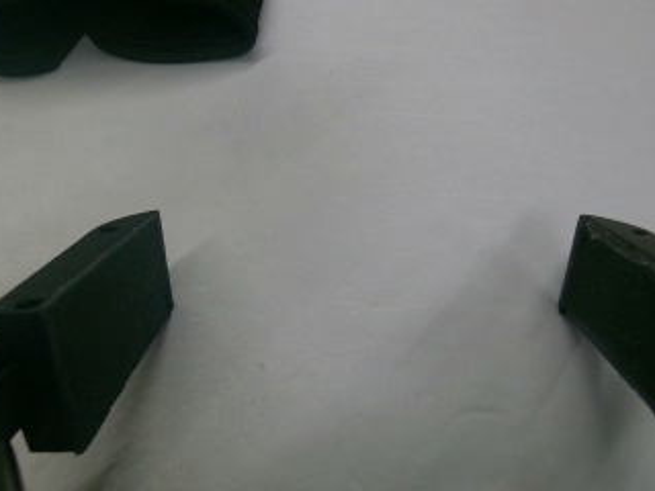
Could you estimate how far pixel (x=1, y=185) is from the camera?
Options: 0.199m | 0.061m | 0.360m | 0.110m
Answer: 0.110m
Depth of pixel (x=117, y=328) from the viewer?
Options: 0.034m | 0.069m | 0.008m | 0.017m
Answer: 0.069m
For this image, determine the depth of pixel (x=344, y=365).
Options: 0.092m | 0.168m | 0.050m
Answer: 0.092m
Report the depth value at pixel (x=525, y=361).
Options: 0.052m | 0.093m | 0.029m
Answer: 0.093m
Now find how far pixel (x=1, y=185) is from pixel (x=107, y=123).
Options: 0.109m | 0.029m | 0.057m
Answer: 0.029m
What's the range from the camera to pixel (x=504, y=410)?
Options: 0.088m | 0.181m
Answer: 0.088m
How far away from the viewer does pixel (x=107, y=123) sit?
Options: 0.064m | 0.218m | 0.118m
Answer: 0.118m
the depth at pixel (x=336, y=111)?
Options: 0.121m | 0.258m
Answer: 0.121m
